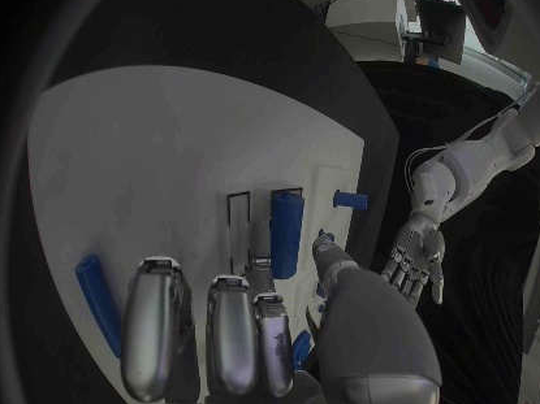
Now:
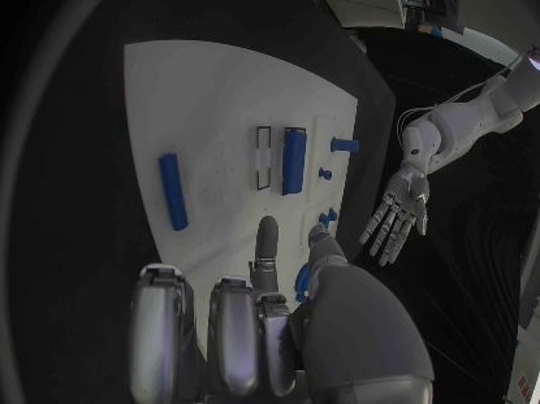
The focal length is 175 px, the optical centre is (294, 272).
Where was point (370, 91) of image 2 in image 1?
[376, 130]
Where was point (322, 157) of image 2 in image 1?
[322, 217]
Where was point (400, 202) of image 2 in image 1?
[410, 258]
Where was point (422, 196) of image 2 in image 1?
[437, 256]
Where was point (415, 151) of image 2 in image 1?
[430, 201]
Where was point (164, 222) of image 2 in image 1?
[106, 341]
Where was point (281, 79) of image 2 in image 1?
[269, 118]
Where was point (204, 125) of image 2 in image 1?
[145, 201]
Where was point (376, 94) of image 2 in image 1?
[382, 132]
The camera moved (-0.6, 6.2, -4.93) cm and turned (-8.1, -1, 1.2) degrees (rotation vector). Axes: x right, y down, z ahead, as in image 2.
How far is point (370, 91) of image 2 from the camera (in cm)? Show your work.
Same point in image 1: (376, 130)
Lens distortion: too large to triangulate
Depth by eye ~ 32.3 cm
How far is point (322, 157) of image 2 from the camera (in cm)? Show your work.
Same point in image 1: (322, 217)
Lens distortion: too large to triangulate
Depth by eye ~ 26.4 cm
